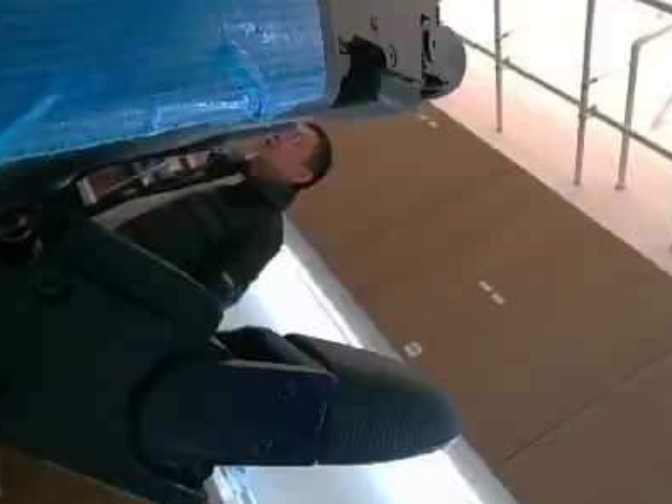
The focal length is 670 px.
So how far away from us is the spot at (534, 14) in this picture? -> About 3379 millimetres
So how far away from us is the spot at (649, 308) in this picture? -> About 1999 millimetres
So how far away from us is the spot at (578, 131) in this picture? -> About 3273 millimetres
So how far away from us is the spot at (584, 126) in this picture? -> About 3233 millimetres
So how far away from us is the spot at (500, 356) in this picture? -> About 2004 millimetres
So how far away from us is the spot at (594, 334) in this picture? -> About 1983 millimetres
